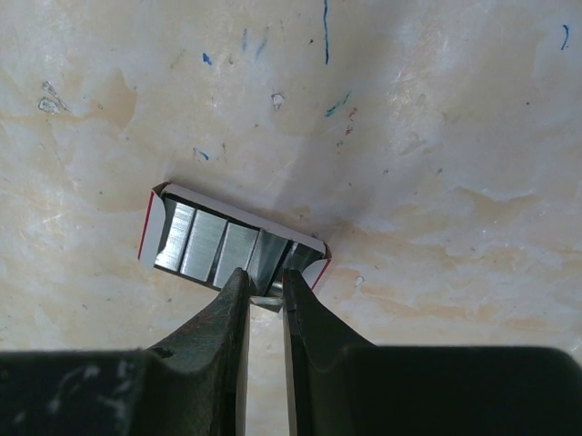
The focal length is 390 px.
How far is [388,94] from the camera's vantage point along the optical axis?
12.4 cm

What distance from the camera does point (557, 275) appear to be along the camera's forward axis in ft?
0.52

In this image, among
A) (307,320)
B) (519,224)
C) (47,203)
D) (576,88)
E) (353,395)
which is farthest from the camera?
(47,203)

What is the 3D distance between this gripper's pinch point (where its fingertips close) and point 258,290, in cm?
2.1

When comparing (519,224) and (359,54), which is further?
(519,224)

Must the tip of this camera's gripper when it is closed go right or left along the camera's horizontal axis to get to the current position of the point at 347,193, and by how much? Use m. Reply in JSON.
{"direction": "right", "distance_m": 0.029}

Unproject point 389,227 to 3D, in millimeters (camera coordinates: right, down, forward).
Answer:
(38, 4, 153)

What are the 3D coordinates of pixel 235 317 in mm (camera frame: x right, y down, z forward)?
(-14, 24, 94)

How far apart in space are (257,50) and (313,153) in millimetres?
38

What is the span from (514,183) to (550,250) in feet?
0.12

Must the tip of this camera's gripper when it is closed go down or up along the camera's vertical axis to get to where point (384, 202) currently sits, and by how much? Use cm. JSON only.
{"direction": "up", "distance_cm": 2.7}

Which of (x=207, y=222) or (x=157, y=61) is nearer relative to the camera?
(x=157, y=61)

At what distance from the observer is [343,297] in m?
0.18

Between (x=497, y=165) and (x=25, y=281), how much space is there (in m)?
0.22

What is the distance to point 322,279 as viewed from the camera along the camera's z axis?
17.3 cm

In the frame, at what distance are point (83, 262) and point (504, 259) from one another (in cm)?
18.6

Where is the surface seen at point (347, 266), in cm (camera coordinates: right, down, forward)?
(2.4, 2.1, 16.7)

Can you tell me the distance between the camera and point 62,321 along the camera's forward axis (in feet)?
0.70

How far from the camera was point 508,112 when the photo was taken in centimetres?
12.3

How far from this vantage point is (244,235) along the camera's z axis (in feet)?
0.50

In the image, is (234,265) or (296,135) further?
(234,265)

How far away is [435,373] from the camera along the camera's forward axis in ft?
0.11

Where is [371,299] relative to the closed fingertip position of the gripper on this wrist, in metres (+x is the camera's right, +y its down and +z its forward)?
(0.044, 0.015, 0.028)

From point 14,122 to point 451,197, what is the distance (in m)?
0.17

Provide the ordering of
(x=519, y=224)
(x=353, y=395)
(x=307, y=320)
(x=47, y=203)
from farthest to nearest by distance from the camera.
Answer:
1. (x=47, y=203)
2. (x=519, y=224)
3. (x=307, y=320)
4. (x=353, y=395)

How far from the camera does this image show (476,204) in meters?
0.14
